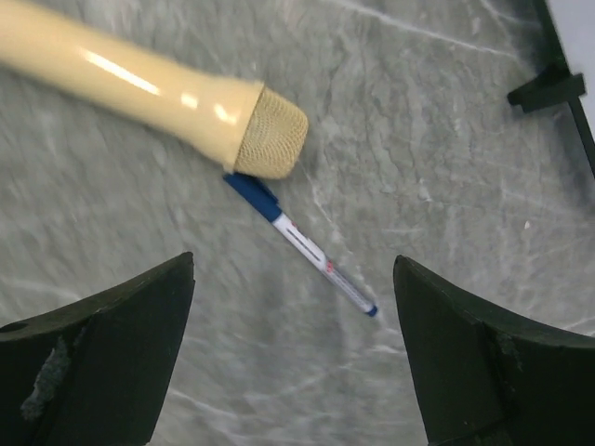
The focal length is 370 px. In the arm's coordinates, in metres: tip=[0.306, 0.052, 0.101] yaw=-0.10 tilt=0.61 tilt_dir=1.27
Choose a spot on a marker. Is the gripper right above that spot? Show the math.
Marker: pixel (248, 186)
Where the gripper would land: (279, 214)
Offset right in the image: about -0.018 m
Offset up in the image: about 0.018 m
Image right, in the arm's axes = (cos(yaw), sin(yaw)) = (cos(-0.10), sin(-0.10)) = (0.995, -0.100)
Image up, in the arm's axes = (-sin(yaw), cos(yaw)) = (0.100, 0.995)
Move = offset right * image right + offset up * image up = -0.018 * (0.995, -0.100) + 0.018 * (0.100, 0.995) = (-0.016, 0.020) m
Goal = tip + move = (0.306, 0.052) + (-0.016, 0.020) = (0.290, 0.072) m
Length of the move = sqrt((-0.016)^2 + 0.020^2) = 0.026 m
Lined up (within 0.02 m)? 0.026 >= 0.02, so no
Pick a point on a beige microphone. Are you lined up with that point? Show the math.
Beige microphone: pixel (236, 121)
Where the gripper would land: (279, 214)
Offset right in the image: about -0.022 m
Offset up in the image: about 0.056 m
Image right, in the arm's axes = (cos(yaw), sin(yaw)) = (cos(-0.10), sin(-0.10)) = (0.995, -0.100)
Image up, in the arm's axes = (-sin(yaw), cos(yaw)) = (0.100, 0.995)
Move = offset right * image right + offset up * image up = -0.022 * (0.995, -0.100) + 0.056 * (0.100, 0.995) = (-0.016, 0.058) m
Goal = tip + move = (0.306, 0.052) + (-0.016, 0.058) = (0.290, 0.110) m
Length of the move = sqrt((-0.016)^2 + 0.058^2) = 0.060 m
Lined up (within 0.02 m)? 0.060 >= 0.02, so no
